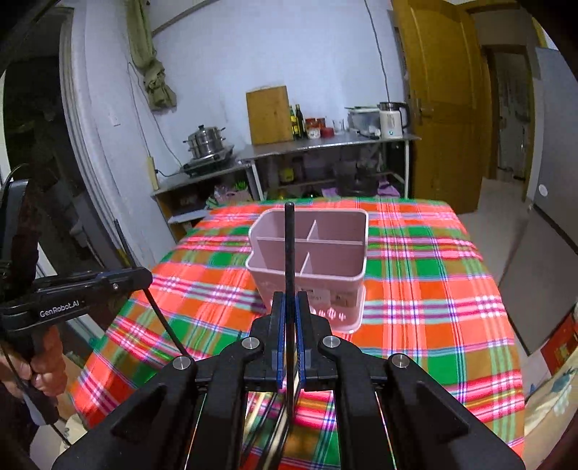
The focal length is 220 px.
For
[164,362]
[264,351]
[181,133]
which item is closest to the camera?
[264,351]

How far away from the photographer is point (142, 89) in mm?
1106

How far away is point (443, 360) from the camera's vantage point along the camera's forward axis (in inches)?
8.06

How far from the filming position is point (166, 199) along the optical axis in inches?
56.28

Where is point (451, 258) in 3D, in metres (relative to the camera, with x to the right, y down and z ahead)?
(0.307, 0.030, 0.332)

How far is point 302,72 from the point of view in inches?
51.20

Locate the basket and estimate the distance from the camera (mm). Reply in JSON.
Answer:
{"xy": [346, 278], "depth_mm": 229}

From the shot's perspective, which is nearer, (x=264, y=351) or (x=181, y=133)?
(x=264, y=351)

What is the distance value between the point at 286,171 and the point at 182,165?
35.54 inches

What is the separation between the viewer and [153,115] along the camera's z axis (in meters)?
1.28

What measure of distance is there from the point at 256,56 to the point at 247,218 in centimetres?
145.8

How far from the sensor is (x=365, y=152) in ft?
4.97

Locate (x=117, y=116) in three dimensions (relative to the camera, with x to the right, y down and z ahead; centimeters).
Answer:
(-107.1, -79.9, 92.3)

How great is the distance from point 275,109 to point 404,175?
104.2cm

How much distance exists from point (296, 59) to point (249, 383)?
1.84 metres

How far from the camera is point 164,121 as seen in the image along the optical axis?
1.44 meters

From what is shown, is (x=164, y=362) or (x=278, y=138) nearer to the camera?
(x=164, y=362)

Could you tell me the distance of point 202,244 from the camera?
539 mm
